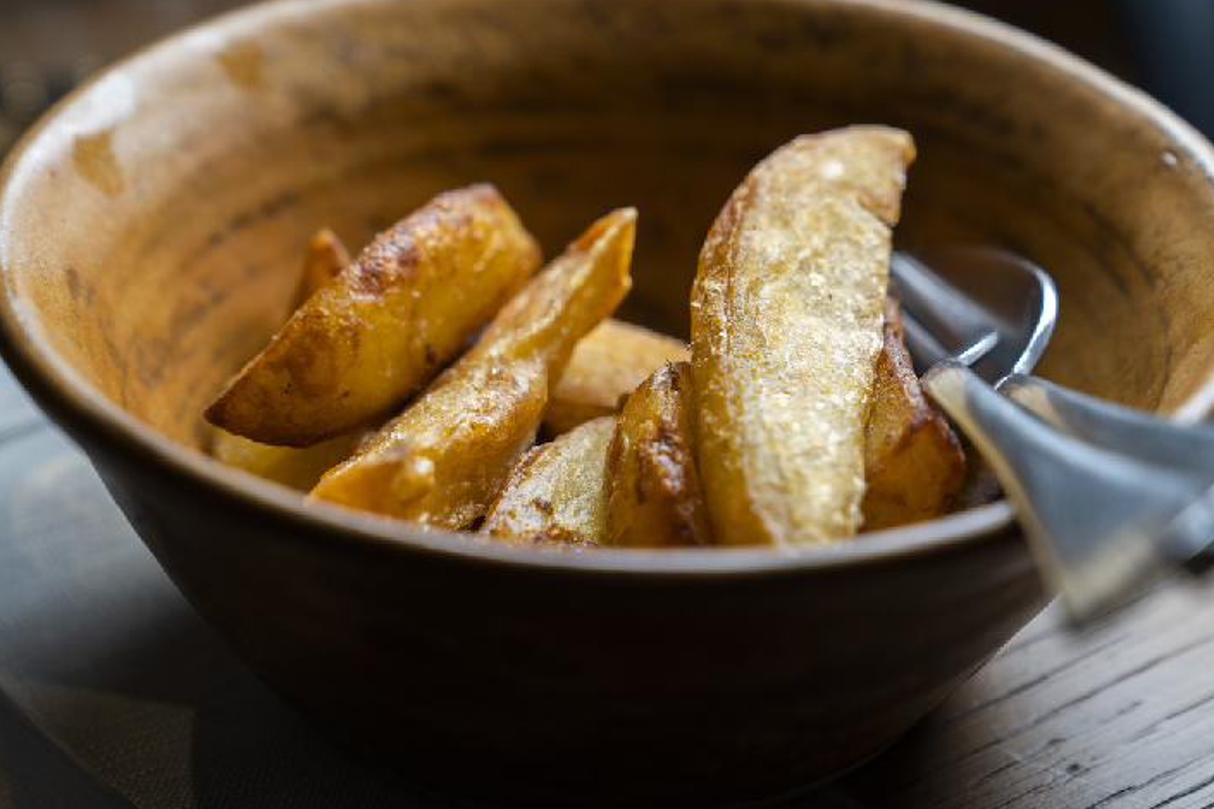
In this image, which is closer: the spot at column 696, row 207 or the spot at column 1109, row 427? Tell me briefly.
That's the spot at column 1109, row 427.
Find the depth of the golden fried potato wedge seen at column 796, row 336. Tell me briefly.
The depth is 20.7 centimetres.
So how far away from us is the spot at column 1075, row 651 in this picture? Tell me briefly.
It's 24.7 centimetres away.
What's the distance to the spot at column 248, row 197 from the camera position? Tell me briefly.
About 26.4 centimetres from the camera.
Checking: how far is the spot at column 1075, row 651 from the golden fried potato wedge seen at column 796, row 336? Tell me briefly.
Roughly 7.3 centimetres.
